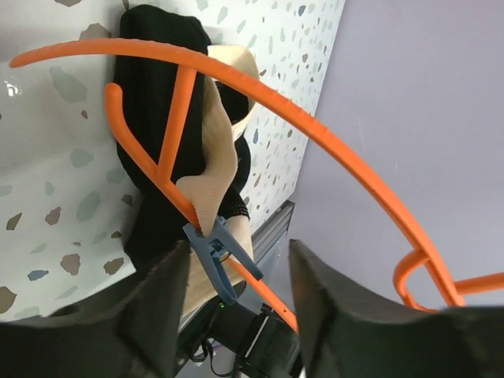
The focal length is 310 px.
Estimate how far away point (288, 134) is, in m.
0.483
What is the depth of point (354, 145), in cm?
57.0
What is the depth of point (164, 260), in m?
0.112
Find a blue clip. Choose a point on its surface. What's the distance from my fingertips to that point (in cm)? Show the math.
Where the fingertips would meet: at (240, 242), depth ≈ 14.8 cm
Blue clip: at (213, 248), depth ≈ 14.6 cm
Ahead = object depth − fingertip depth = 14.6 − 14.8 = -0.2 cm
Right of the fingertips ≈ -1.3 cm
Down from the fingertips ≈ 0.3 cm
Distance = √(ahead² + right² + down²) = √((-0.2)² + (-1.3)² + 0.3²) = 1.3 cm
